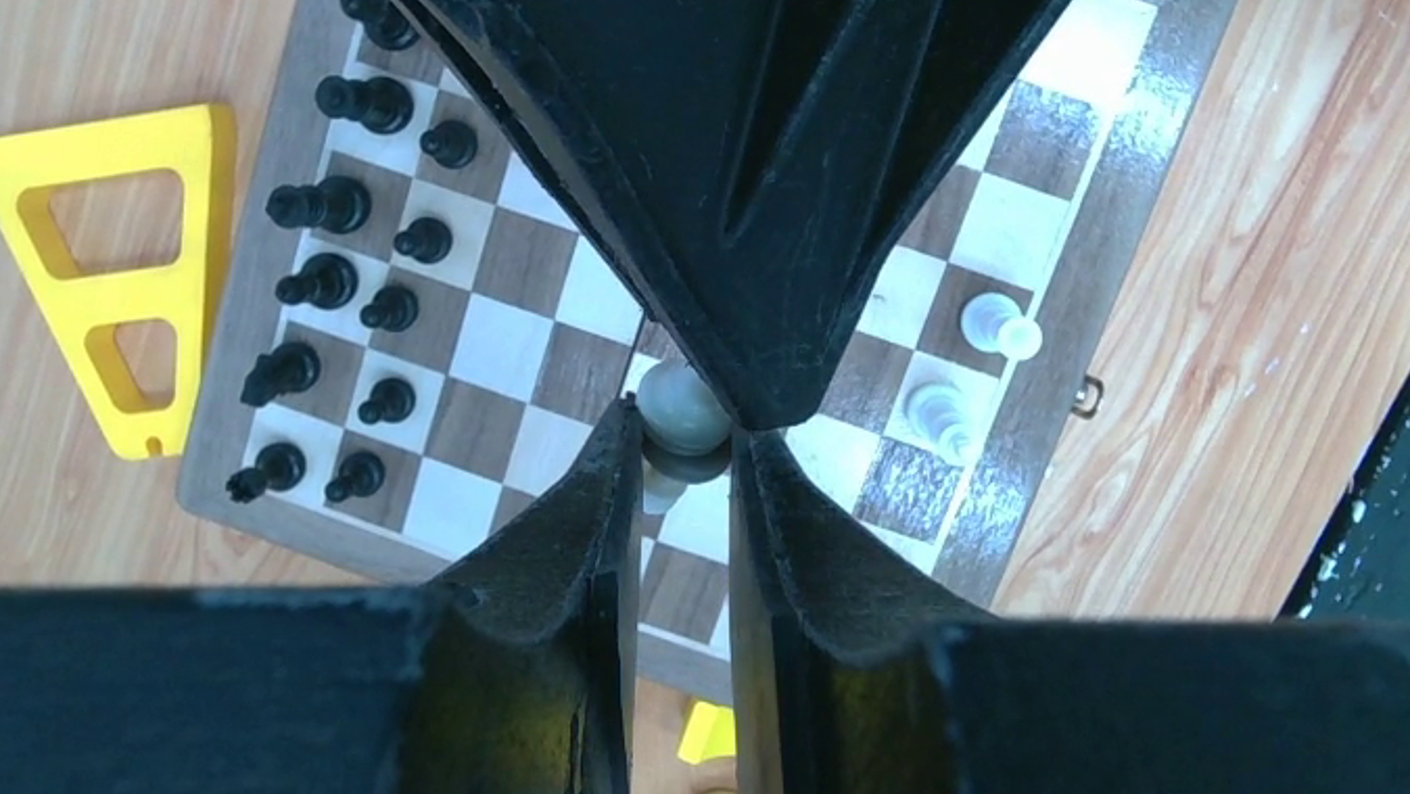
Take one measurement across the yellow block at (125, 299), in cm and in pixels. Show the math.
Actual span ≈ 12.2 cm
Endpoints: (97, 123), (150, 453)
Span in the image = sqrt((150 - 97)^2 + (453 - 123)^2) = 334 px
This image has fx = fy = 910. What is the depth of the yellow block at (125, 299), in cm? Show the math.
Depth = focal length * actual span / span in the image = 910 * 12.2 / 334 = 33.2 cm
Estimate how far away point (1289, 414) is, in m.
0.316
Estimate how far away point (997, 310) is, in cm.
28.6
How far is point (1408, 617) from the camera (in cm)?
32.3
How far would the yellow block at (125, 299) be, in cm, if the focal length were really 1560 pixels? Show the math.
Depth = focal length * actual span / span in the image = 1560 * 12.2 / 334 = 57.0 cm
